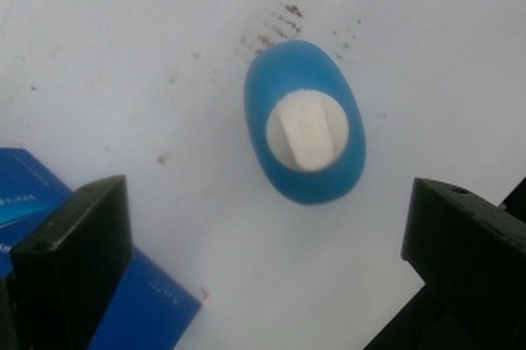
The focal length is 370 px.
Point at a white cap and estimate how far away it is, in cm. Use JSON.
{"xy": [306, 129], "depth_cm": 14.3}
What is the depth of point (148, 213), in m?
0.368
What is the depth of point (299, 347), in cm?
35.2
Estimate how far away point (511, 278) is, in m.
0.068
